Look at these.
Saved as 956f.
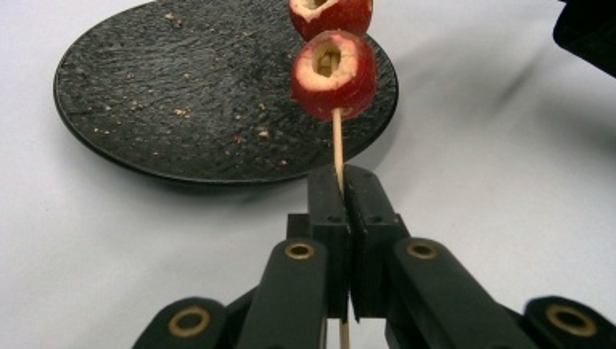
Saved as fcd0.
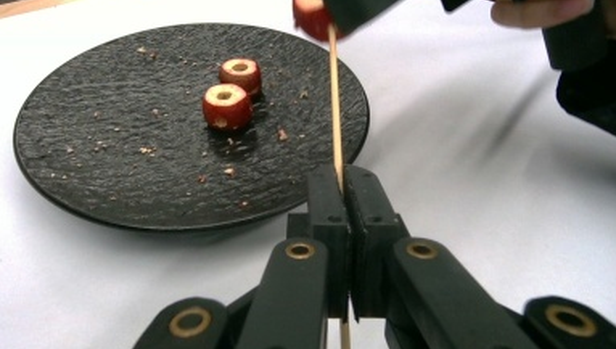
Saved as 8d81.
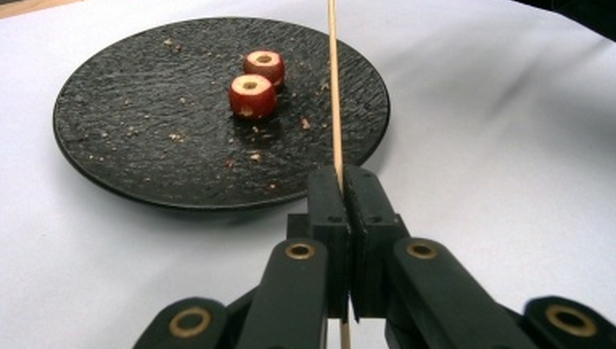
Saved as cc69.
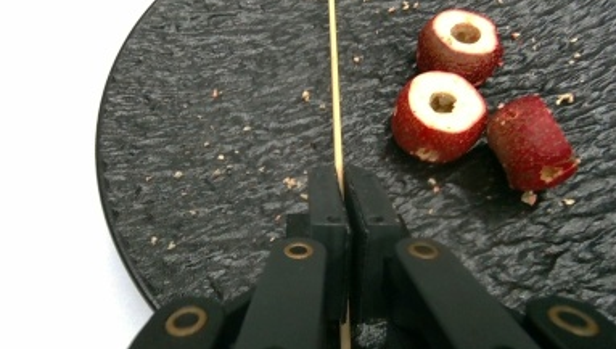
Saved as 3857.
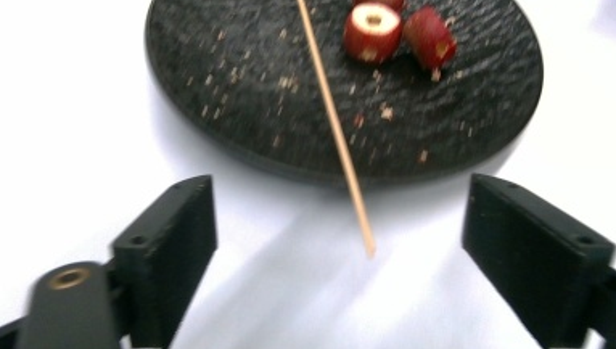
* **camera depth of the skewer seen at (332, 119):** 16 cm.
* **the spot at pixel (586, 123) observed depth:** 19 cm.
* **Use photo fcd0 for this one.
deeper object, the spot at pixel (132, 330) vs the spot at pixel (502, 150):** The spot at pixel (502, 150).
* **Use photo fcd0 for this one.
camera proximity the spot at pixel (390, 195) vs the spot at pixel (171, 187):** The spot at pixel (171, 187).
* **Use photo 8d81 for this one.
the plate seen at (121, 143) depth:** 19 cm.
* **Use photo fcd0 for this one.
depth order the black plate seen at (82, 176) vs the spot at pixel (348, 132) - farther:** The spot at pixel (348, 132).
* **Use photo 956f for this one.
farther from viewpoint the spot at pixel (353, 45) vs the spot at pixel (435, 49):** The spot at pixel (435, 49).
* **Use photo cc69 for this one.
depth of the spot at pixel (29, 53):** 16 cm.
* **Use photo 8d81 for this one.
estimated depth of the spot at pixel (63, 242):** 17 cm.
